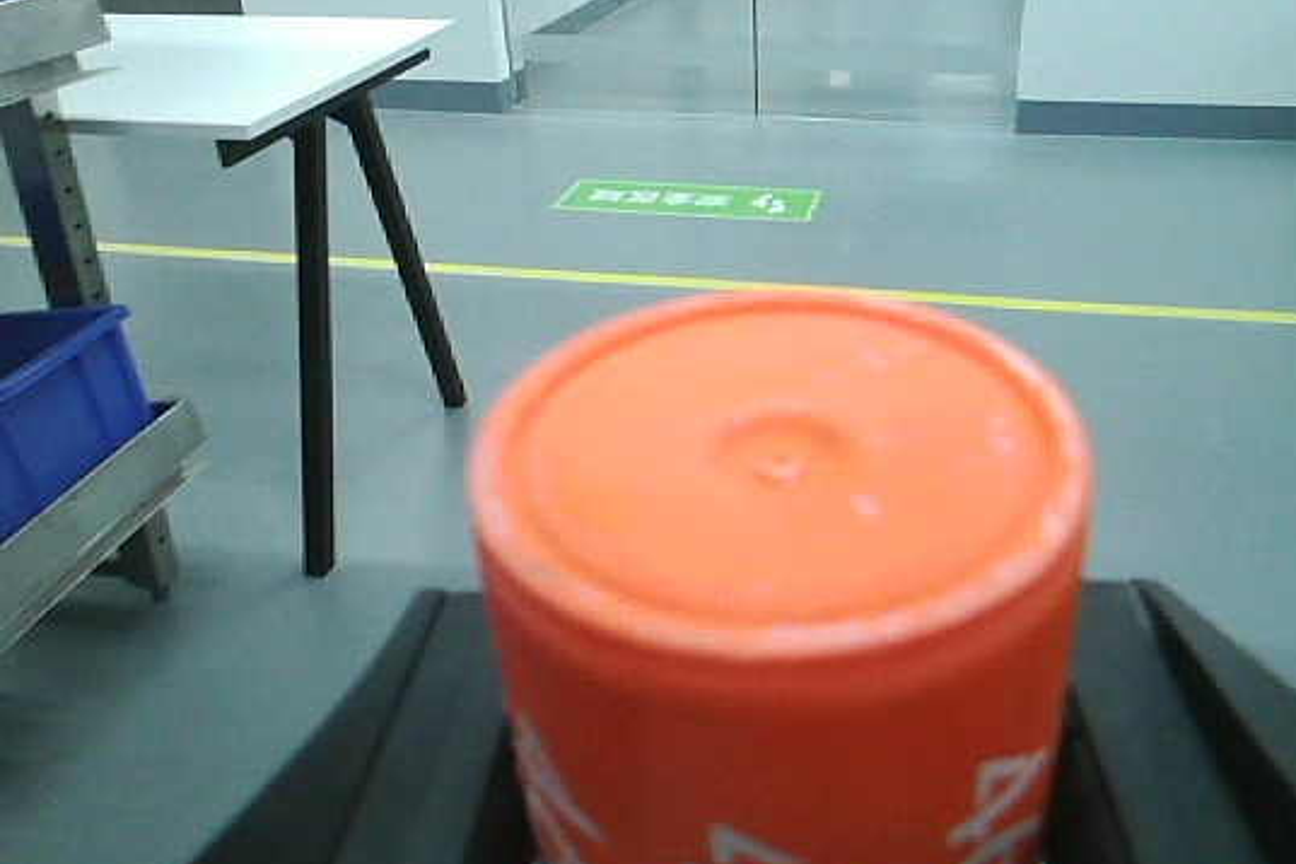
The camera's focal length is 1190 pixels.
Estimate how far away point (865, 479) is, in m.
0.083
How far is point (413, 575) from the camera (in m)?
1.822
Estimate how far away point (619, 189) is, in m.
3.506
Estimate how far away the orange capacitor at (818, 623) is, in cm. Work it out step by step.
True span ≈ 3.9 cm
Endpoints: (493, 623), (1075, 623)
Apparent span = 1075 - 493 = 582 px
Distance from the camera = focal length * true span / apparent span = 1190 * 3.9 / 582 = 8.0 cm
